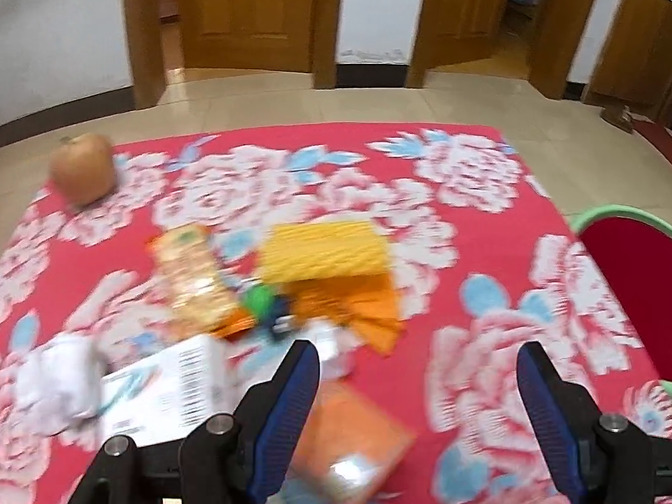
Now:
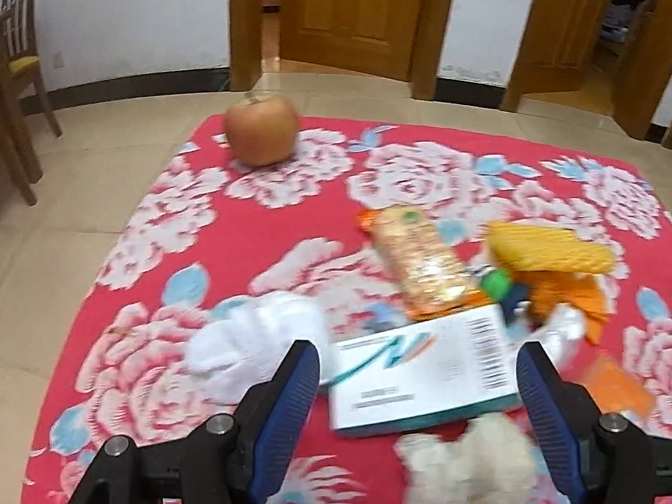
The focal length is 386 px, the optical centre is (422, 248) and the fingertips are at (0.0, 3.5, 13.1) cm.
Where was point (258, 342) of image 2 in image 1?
[42, 381]
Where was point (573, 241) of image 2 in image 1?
[357, 236]
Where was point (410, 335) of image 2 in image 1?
[146, 367]
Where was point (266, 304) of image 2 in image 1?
[48, 347]
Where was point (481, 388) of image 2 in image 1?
[182, 424]
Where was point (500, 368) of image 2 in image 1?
[198, 404]
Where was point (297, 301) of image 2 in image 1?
[65, 342]
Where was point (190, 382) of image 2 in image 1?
[24, 418]
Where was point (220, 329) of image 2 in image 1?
[25, 371]
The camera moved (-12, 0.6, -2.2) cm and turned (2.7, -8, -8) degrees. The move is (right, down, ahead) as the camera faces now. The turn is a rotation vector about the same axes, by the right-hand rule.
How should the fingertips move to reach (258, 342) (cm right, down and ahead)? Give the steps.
Match in image 1: (42, 381)
Lens distortion: too large to triangulate
Depth ≈ 16.5 cm
Right of the camera ≈ -7.7 cm
Down from the camera ≈ 4.4 cm
Offset = (right, down, depth) - fingertips = (-7.7, 4.4, 16.5) - (0.0, 3.5, 13.1) = (-7.7, 0.9, 3.4) cm
If I closed now, would that point be between the fingertips? no
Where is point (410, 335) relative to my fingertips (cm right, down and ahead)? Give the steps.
Match in image 1: (146, 367)
Lens distortion: too large to triangulate
Depth ≈ 18.7 cm
Right of the camera = (x - centre x) × depth / focal length = (410 - 422) × 18.7 / 386 = -0.6 cm
Down from the camera = (y - centre y) × depth / focal length = (335 - 248) × 18.7 / 386 = 4.2 cm
Offset = (right, down, depth) - fingertips = (-0.6, 4.2, 18.7) - (0.0, 3.5, 13.1) = (-0.6, 0.7, 5.6) cm
If I closed now, would that point be between the fingertips? no
